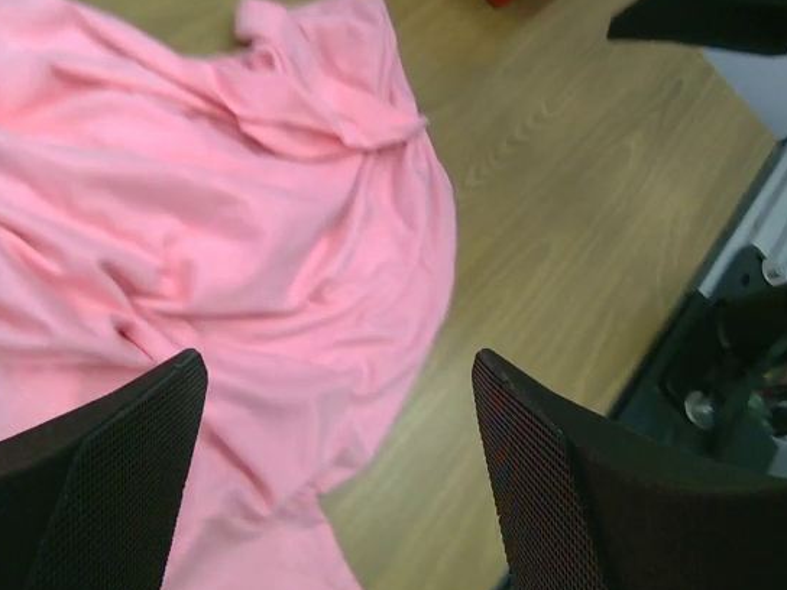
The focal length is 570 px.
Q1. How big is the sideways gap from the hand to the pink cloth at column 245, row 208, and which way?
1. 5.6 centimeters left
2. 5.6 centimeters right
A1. 1.

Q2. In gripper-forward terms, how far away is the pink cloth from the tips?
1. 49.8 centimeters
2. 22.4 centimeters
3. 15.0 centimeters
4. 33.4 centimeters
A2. 3.

